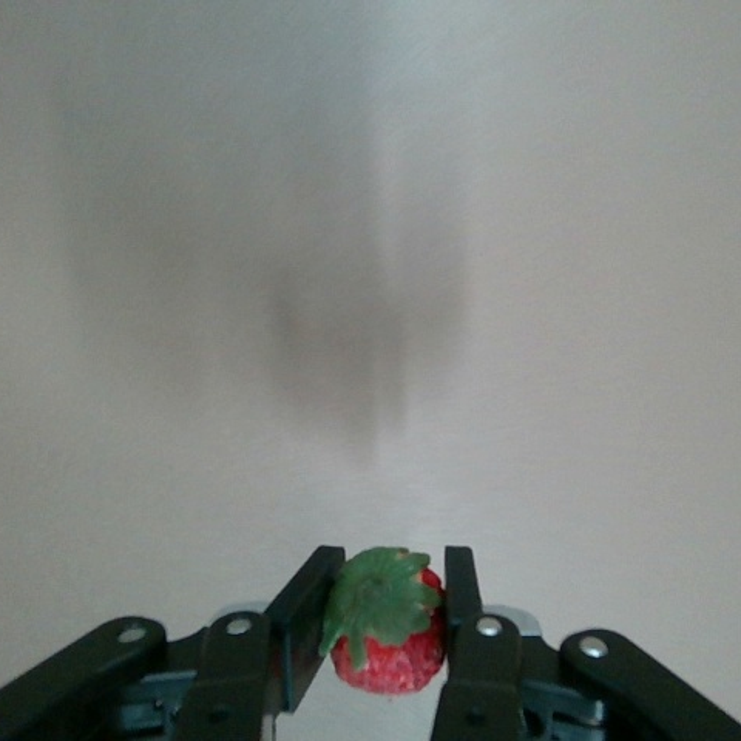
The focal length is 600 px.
How much jaw opening does the strawberry require? In centimetres, please. Leave out the unit.

2.8

